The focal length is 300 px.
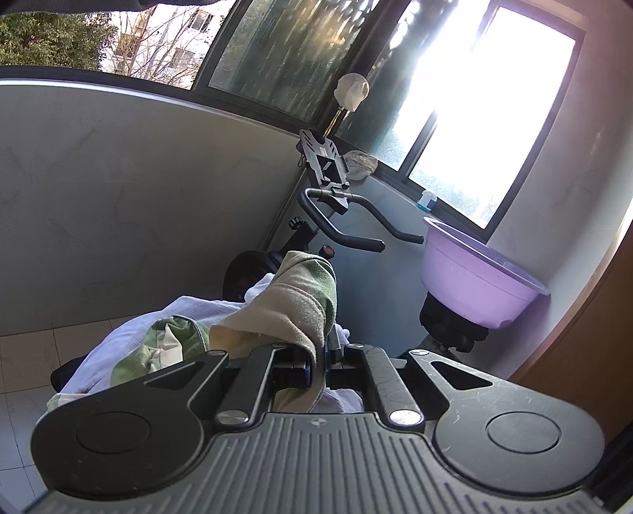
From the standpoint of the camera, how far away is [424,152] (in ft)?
4.086

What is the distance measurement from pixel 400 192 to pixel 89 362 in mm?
1283

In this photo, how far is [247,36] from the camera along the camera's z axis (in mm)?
955

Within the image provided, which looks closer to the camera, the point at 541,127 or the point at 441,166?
the point at 541,127

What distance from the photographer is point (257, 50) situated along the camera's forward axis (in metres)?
1.031

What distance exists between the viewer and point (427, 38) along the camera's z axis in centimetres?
113.8

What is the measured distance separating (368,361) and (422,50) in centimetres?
163.9

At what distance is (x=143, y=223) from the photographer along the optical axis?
1.006 meters

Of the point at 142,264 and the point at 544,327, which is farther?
the point at 142,264

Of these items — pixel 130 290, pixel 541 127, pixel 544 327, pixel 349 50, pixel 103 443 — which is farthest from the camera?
pixel 349 50

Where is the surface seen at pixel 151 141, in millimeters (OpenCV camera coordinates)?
(-581, -410, 846)

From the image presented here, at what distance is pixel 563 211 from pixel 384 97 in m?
1.021

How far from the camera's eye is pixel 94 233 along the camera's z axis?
86.8 centimetres

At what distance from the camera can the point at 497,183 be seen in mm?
1044

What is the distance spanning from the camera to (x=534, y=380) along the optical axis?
0.423 metres

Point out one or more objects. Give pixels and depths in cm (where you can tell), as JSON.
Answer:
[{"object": "black exercise bike", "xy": [340, 237], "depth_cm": 73.9}, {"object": "window", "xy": [467, 131]}, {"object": "lilac plastic basin", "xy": [475, 277], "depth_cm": 65.7}, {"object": "green-beige garment", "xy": [301, 305]}]

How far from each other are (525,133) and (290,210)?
1.208m

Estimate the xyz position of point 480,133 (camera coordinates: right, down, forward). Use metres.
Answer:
(0.717, -0.556, 1.066)
